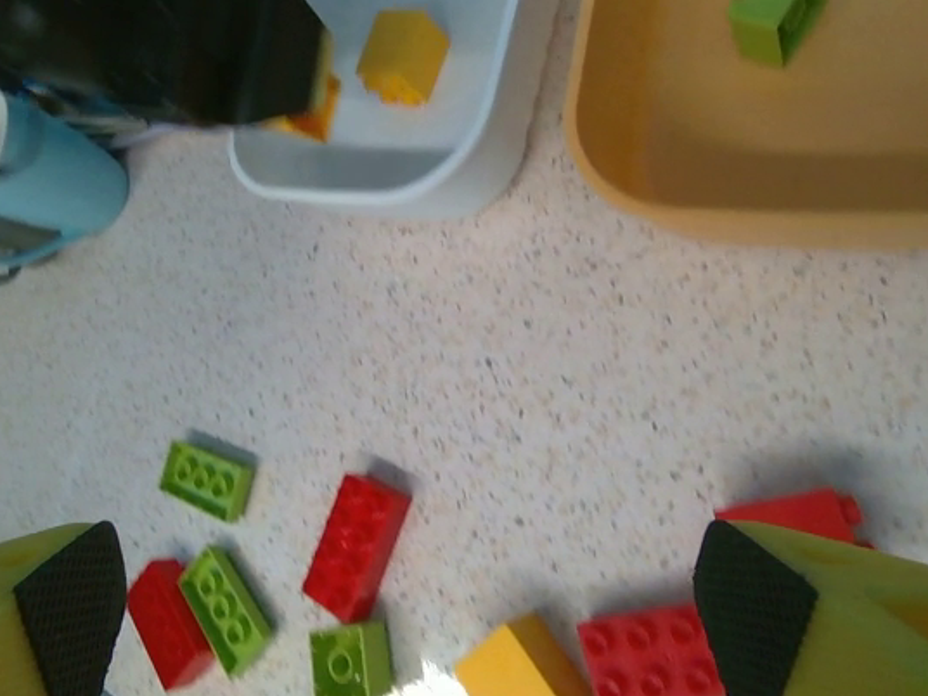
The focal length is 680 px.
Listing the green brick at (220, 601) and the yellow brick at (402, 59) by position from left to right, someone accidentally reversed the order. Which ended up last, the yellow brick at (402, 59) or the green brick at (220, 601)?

the green brick

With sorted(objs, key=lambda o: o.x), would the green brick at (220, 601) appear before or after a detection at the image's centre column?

before

